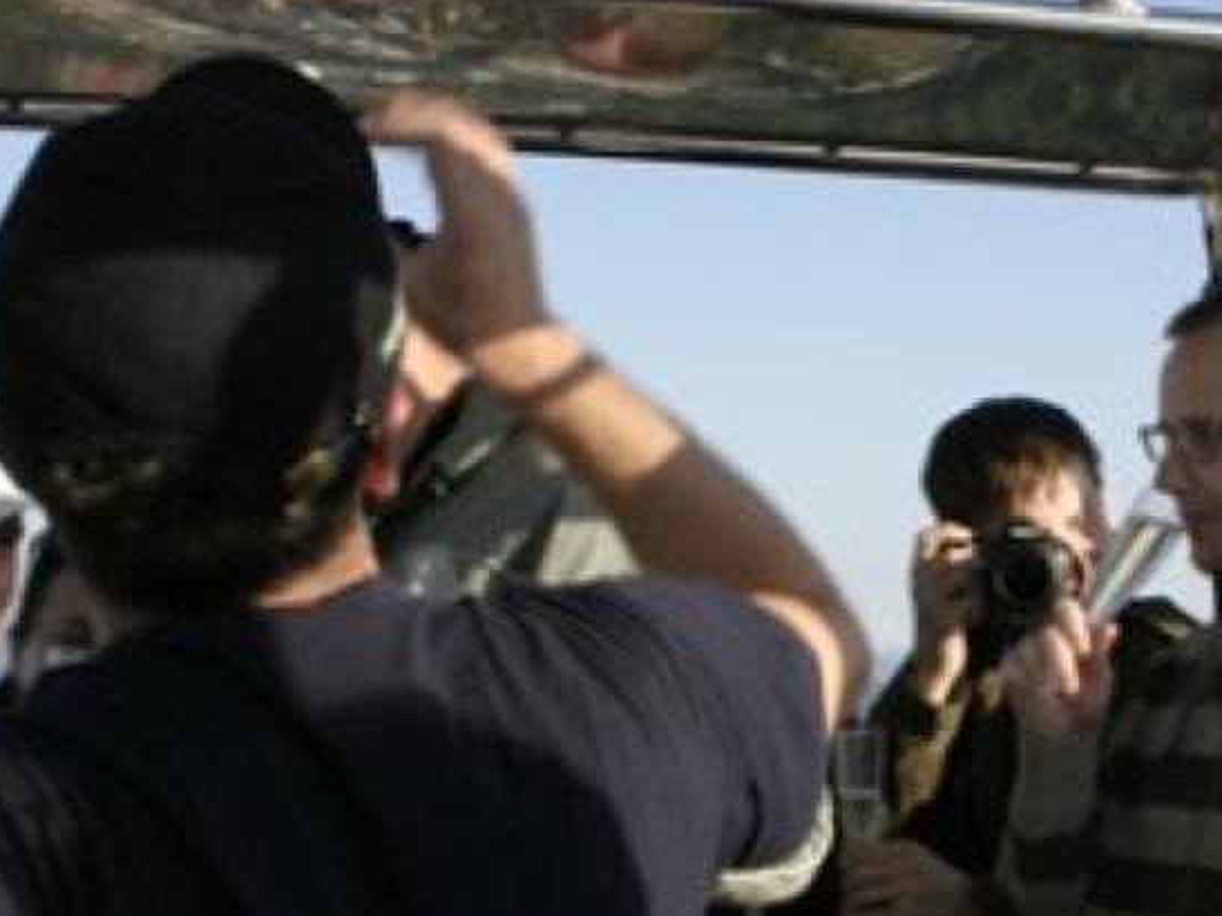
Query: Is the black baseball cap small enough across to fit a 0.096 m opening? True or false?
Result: False.
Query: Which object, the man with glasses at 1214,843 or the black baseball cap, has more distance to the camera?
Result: The man with glasses.
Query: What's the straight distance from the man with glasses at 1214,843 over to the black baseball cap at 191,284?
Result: 1.3 m.
